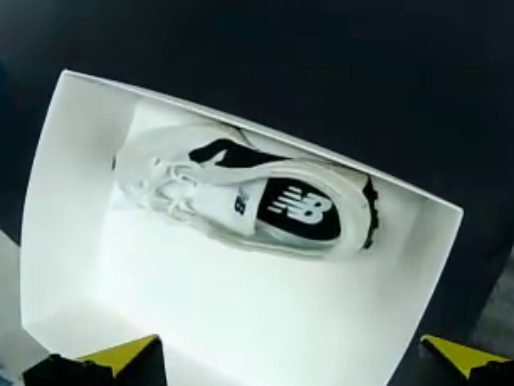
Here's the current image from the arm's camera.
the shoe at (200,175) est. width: 8.7 cm
